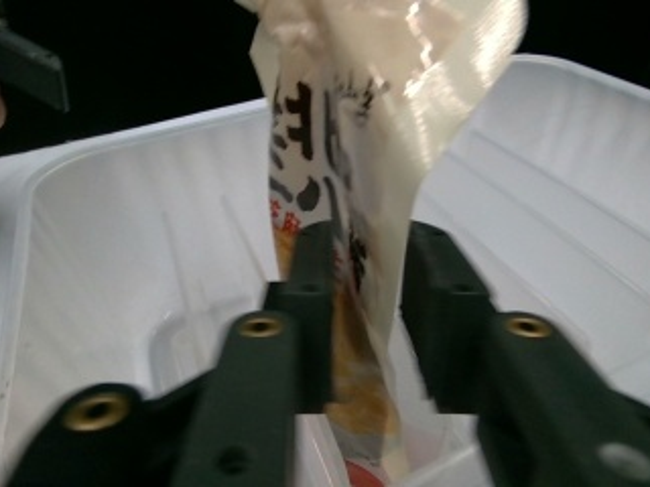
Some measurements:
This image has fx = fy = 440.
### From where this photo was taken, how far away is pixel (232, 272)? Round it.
0.21 m

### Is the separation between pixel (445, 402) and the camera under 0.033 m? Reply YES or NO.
NO

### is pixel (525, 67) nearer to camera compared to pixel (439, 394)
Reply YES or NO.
NO

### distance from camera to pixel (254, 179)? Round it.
0.19 m

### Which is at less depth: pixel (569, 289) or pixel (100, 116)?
Pixel (569, 289)

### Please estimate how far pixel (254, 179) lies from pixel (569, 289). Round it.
0.14 m

